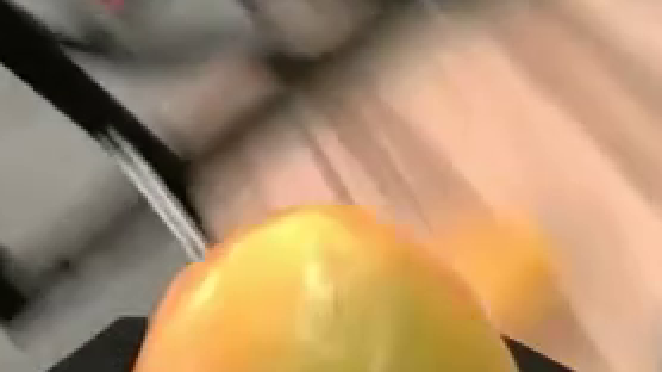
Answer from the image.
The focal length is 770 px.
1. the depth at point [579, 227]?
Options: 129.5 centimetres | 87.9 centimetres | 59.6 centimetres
59.6 centimetres
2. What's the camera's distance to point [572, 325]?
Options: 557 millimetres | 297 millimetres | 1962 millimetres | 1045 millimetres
557 millimetres
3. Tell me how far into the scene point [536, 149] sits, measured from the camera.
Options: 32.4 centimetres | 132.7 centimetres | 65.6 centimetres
65.6 centimetres
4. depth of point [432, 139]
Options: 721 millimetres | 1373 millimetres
721 millimetres
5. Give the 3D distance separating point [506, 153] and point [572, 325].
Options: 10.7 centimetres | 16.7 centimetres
16.7 centimetres
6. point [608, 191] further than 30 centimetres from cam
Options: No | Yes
Yes
